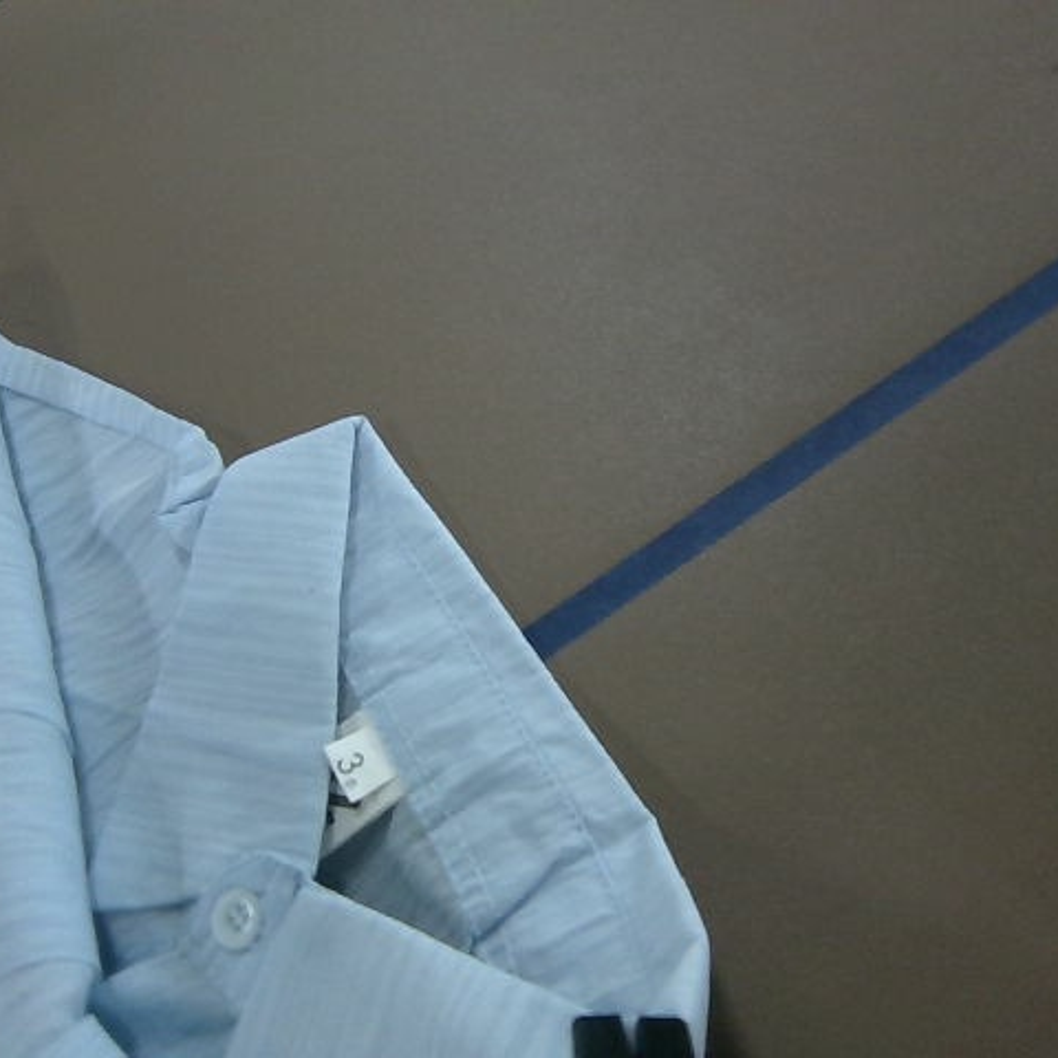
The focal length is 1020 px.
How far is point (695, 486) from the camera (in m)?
0.249
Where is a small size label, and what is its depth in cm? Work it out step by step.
Pixel: (360, 765)
Opposite edges: (346, 735), (374, 792)
Size in pixels = sqrt((374 - 346)**2 + (792 - 735)**2) = 64 px
True size ~ 1.4 cm
Depth = focal length * true size / size in pixels = 1020 * 1.4 / 64 = 22.3 cm
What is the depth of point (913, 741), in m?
0.209
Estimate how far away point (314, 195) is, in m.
0.335
